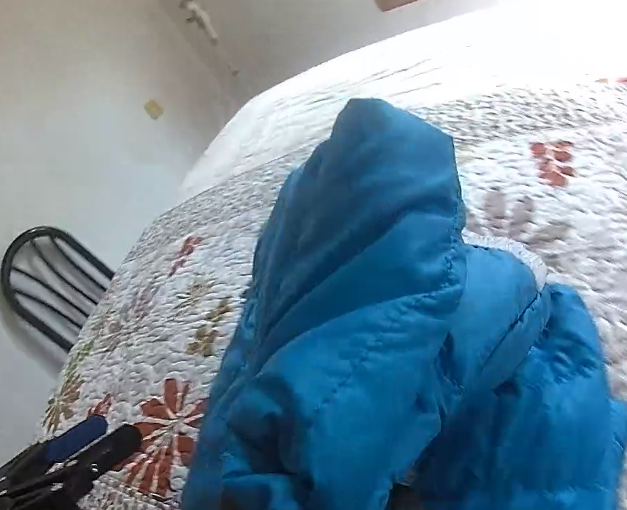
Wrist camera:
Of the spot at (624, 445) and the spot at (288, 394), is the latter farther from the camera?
No.
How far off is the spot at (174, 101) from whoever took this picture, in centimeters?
192.1 cm.
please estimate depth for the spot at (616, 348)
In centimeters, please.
23.5 cm.
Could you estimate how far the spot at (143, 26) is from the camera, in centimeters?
182.7 cm.
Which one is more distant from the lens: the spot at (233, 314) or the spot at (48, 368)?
The spot at (48, 368).
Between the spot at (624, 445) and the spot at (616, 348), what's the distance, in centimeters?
7.6 cm.
